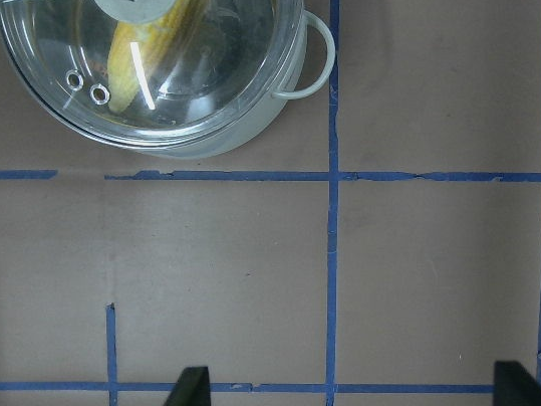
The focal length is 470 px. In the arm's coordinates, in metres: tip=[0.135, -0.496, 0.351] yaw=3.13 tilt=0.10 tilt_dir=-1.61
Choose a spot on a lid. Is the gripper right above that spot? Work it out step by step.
Lid: pixel (223, 24)
Going straight down, the gripper lands at: (325, 253)
Error right in the picture: about -0.097 m
Error up in the picture: about 0.233 m
Picture right, in the arm's axes = (cos(yaw), sin(yaw)) = (cos(3.13), sin(3.13)) = (-1.000, 0.012)
Picture up, in the arm's axes = (-sin(yaw), cos(yaw)) = (-0.012, -1.000)
Move = error right * picture right + error up * picture up = -0.097 * (-1.000, 0.012) + 0.233 * (-0.012, -1.000) = (0.094, -0.234) m
Goal = tip + move = (0.135, -0.496) + (0.094, -0.234) = (0.229, -0.730) m
Length of the move = sqrt(0.094^2 + (-0.234)^2) = 0.252 m
Lined up (within 0.02 m)? 0.252 >= 0.02, so no
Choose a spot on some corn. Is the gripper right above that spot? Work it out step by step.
Corn: pixel (126, 50)
Going straight down, the gripper lands at: (325, 253)
Error right in the picture: about -0.173 m
Error up in the picture: about 0.194 m
Picture right, in the arm's axes = (cos(yaw), sin(yaw)) = (cos(3.13), sin(3.13)) = (-1.000, 0.012)
Picture up, in the arm's axes = (-sin(yaw), cos(yaw)) = (-0.012, -1.000)
Move = error right * picture right + error up * picture up = -0.173 * (-1.000, 0.012) + 0.194 * (-0.012, -1.000) = (0.171, -0.196) m
Goal = tip + move = (0.135, -0.496) + (0.171, -0.196) = (0.306, -0.692) m
Length of the move = sqrt(0.171^2 + (-0.196)^2) = 0.260 m
Lined up (within 0.02 m)? 0.260 >= 0.02, so no
